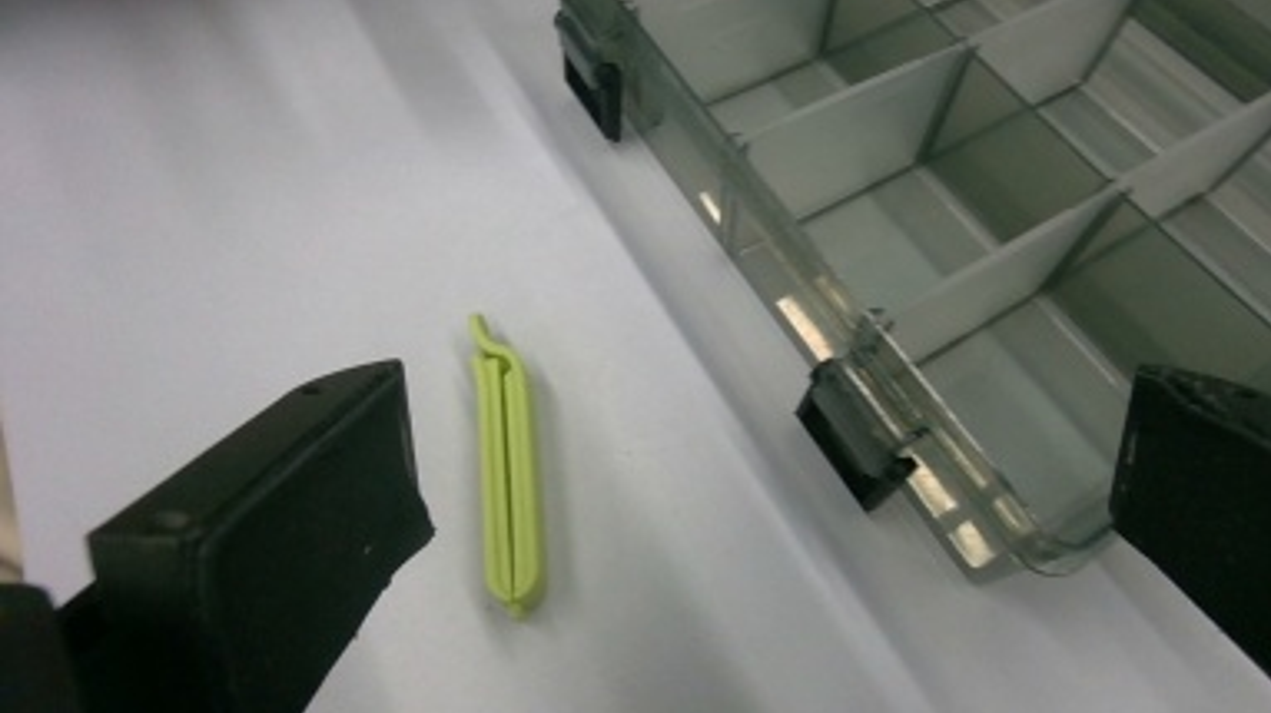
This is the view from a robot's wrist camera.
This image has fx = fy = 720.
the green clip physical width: 12mm.
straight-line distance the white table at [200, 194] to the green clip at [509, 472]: 125mm.
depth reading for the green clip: 150mm.
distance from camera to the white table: 194mm.
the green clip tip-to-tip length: 59mm.
